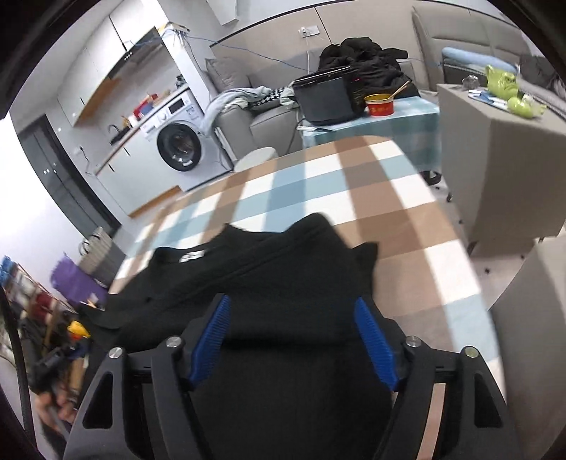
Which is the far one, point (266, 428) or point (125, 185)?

Point (125, 185)

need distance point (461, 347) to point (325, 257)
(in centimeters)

15.3 cm

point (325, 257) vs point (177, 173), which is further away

Point (177, 173)

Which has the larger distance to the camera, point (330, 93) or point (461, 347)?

Point (330, 93)

